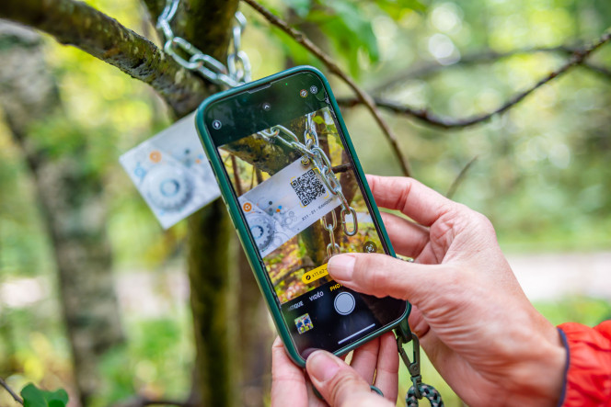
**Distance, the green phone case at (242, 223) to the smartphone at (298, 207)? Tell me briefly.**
1.3 in or so.

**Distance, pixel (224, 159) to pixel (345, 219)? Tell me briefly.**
2.9 in or so.

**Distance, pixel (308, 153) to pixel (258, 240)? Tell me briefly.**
2.1 in or so.

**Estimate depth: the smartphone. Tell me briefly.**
Its depth is about 9.5 in.

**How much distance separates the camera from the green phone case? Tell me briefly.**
Approximately 9.0 in.

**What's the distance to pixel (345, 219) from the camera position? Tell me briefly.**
Depth: 9.8 in.

